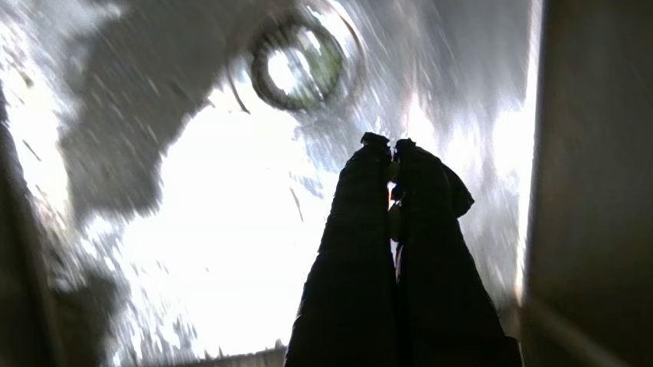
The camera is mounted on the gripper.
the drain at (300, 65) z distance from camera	17.6 inches
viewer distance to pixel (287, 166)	18.4 inches
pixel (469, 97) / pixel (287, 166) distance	7.5 inches
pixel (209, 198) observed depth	17.9 inches
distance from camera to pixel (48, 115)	15.8 inches
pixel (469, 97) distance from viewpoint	19.2 inches
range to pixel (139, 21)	15.9 inches
